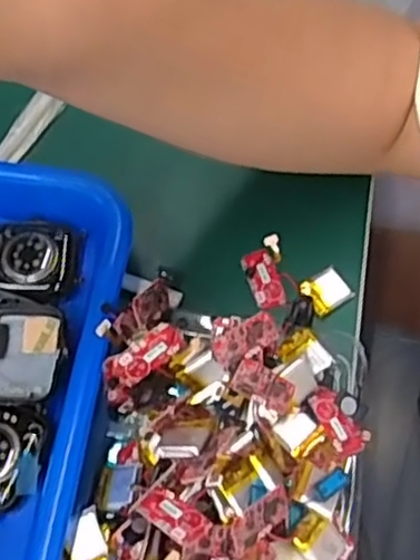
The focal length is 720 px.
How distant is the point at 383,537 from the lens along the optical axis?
0.50 meters

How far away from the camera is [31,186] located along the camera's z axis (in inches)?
13.17

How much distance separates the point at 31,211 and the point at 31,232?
0.054ft

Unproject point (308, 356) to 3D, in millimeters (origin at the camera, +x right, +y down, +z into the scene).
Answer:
(44, 34, 316)

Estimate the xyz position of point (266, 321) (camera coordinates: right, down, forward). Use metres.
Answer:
(0.025, 0.018, 0.305)

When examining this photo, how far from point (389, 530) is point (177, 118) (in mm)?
375

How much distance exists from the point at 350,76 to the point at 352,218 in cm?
9.2

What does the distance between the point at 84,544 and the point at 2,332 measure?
0.311ft

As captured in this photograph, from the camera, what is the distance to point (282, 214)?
1.154 feet

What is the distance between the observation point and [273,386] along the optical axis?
30.4cm

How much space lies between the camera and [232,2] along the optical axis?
0.22 metres

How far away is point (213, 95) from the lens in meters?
0.23

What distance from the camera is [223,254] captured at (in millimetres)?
359

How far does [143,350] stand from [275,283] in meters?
0.08

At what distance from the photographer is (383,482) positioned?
0.51 meters

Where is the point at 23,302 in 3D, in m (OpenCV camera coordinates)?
(-0.079, 0.010, 0.317)

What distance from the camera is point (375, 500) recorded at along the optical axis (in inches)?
20.15

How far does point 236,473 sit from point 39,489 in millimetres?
80
